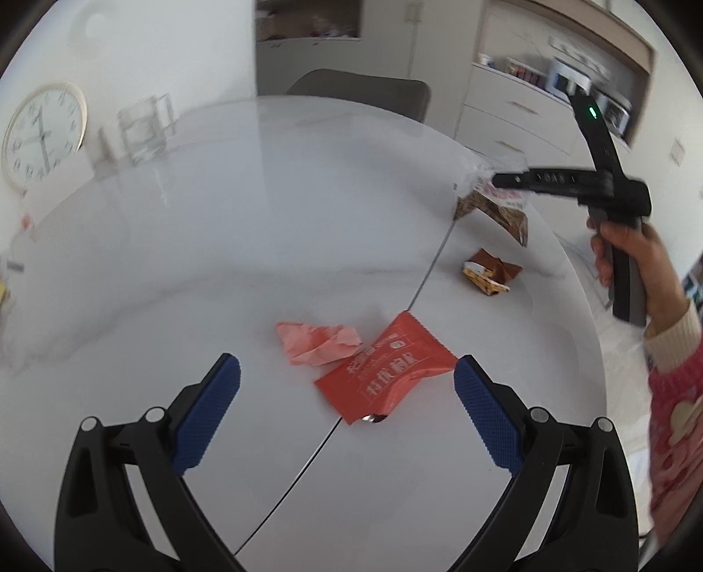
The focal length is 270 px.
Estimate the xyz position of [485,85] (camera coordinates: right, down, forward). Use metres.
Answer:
(0.860, -1.247, 1.158)

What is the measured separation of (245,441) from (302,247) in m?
0.174

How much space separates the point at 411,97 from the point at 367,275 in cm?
58.1

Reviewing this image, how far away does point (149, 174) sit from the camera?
349 mm

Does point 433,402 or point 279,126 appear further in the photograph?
point 279,126

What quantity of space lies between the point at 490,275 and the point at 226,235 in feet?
0.845

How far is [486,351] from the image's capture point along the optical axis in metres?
0.193

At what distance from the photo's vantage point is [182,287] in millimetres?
212

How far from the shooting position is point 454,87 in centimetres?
128.5

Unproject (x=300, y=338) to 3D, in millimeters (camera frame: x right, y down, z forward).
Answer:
(-30, 33, 170)

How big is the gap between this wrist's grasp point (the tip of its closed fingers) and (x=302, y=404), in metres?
0.060

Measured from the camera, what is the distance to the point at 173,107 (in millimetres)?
536

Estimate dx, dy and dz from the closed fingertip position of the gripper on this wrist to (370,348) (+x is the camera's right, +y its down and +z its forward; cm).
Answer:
(1.6, 0.4, 4.1)

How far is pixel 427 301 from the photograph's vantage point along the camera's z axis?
0.725ft

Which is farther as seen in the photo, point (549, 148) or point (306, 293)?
point (549, 148)

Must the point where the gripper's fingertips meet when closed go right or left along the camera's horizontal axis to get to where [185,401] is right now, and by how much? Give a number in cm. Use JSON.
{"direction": "left", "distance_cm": 5.2}

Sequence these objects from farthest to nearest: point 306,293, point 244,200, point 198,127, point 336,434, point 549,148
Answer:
point 549,148 → point 198,127 → point 244,200 → point 306,293 → point 336,434

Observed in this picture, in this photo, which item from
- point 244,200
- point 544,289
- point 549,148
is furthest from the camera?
point 549,148

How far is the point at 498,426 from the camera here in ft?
0.225

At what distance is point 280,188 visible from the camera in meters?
0.313

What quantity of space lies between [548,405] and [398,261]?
0.624 ft

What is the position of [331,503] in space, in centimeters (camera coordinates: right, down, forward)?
(-0.9, 12.9, 12.4)

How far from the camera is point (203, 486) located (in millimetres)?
119

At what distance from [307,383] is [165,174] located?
1.331ft

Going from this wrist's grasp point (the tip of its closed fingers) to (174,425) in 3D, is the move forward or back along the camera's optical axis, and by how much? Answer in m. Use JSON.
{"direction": "back", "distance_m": 0.070}

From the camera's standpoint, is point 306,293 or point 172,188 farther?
point 172,188

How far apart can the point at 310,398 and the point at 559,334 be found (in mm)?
241
